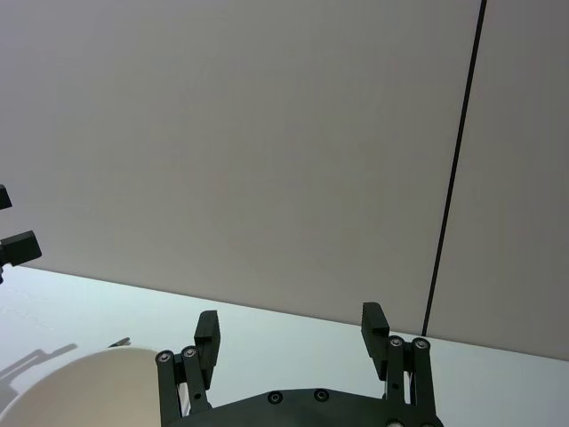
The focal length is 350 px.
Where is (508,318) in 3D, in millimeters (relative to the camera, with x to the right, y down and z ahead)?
(240, 111, 366)

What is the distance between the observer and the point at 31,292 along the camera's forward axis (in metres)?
0.470

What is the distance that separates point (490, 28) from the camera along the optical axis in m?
0.282

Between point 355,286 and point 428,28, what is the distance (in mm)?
270

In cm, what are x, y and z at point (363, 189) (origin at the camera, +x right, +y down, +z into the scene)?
(8.4, -2.5, 36.2)

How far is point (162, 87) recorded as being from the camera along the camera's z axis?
0.385 m

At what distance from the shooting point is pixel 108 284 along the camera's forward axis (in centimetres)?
49.2

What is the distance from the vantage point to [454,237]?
353 mm

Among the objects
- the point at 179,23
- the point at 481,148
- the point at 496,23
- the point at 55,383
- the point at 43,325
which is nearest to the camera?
the point at 55,383

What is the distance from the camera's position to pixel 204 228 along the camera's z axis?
43.7cm

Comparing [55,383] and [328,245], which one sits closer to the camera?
[55,383]

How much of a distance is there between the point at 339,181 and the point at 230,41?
17.7cm

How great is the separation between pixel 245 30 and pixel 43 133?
1.015 ft

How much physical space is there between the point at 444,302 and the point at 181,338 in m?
0.298

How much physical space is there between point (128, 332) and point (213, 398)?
5.56 inches

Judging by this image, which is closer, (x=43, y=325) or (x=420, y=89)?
(x=420, y=89)

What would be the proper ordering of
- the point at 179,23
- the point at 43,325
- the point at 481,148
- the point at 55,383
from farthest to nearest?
the point at 43,325
the point at 179,23
the point at 481,148
the point at 55,383

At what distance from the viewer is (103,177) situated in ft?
1.486

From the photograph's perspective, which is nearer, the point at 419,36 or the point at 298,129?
the point at 419,36

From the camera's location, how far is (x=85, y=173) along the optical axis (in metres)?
0.459

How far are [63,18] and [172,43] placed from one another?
13.8 cm

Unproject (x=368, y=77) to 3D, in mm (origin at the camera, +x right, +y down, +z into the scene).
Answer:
(80, -126, 322)

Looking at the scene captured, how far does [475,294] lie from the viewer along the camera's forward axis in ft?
1.207
